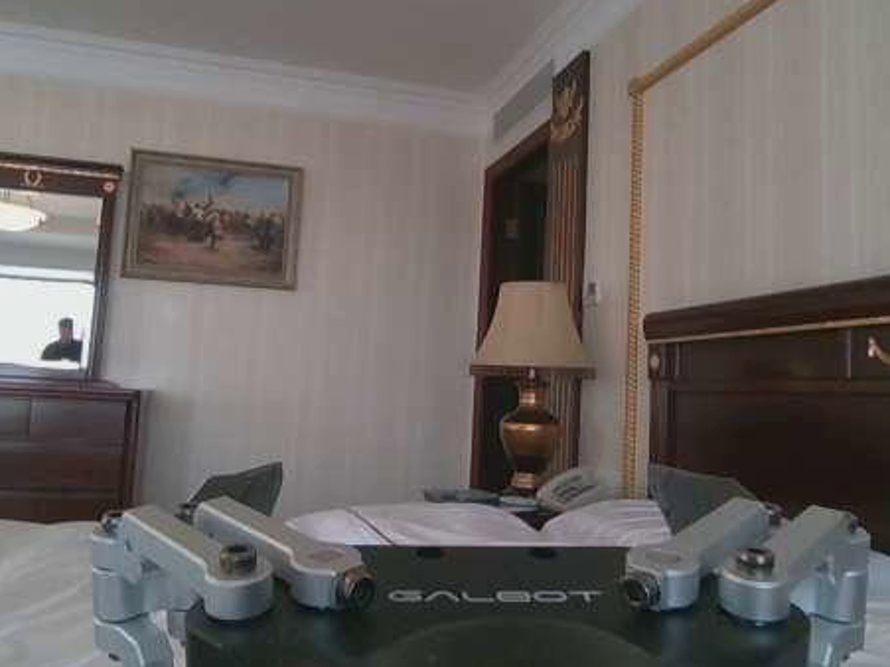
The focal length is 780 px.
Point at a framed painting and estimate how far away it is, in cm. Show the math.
Position in the image: (210, 218)
Edges: (126, 213), (298, 226)
Apparent span = sqrt((298 - 126)**2 + (226 - 213)**2) = 172 px
Actual span ~ 78.5 cm
Distance from the camera = focal length * actual span / apparent span = 780 * 78.5 / 172 = 356.0 cm
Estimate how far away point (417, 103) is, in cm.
399.6
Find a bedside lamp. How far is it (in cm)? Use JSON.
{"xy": [533, 336], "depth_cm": 256.0}
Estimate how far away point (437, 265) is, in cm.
394.3
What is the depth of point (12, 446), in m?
2.92
